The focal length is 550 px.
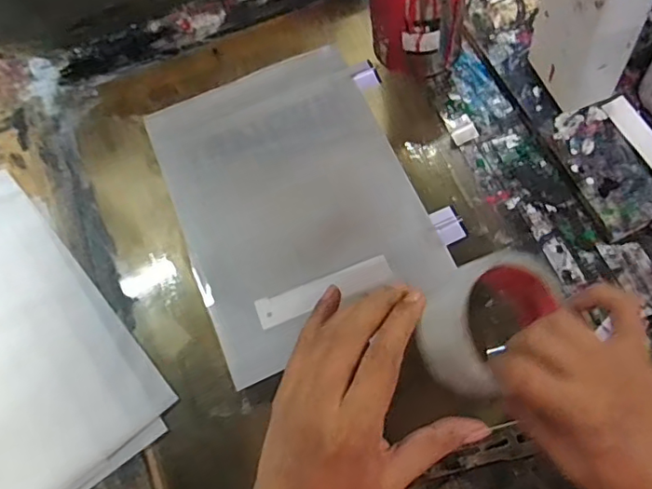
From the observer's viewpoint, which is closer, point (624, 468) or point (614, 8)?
point (624, 468)

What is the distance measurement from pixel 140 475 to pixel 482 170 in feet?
1.515

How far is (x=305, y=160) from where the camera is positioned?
2.128 feet

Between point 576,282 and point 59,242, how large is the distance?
553mm

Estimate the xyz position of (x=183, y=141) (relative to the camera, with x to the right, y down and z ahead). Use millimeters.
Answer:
(-159, -119, 665)

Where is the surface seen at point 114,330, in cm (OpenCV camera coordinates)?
(-21.0, 8.7, 59.0)

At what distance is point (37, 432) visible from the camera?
55.1 centimetres

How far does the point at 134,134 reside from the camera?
0.694 meters

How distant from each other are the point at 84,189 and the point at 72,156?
0.050 metres

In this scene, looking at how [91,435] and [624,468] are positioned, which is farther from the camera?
[91,435]

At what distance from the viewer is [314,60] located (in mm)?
695

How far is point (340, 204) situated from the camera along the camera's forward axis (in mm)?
622

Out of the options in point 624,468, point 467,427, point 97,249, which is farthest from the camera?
point 97,249

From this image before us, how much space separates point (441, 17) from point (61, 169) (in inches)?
18.37

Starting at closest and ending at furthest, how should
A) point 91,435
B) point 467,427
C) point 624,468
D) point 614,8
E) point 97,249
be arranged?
point 624,468 → point 467,427 → point 614,8 → point 91,435 → point 97,249

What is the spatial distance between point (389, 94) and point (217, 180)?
225 mm

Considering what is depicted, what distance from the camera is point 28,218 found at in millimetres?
659

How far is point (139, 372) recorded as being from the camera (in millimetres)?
569

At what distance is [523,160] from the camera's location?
0.603 meters

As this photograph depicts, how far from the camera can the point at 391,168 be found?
62.4cm

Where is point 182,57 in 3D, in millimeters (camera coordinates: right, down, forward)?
(-179, -239, 738)

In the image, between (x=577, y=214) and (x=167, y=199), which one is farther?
(x=167, y=199)

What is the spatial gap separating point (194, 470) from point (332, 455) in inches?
11.29
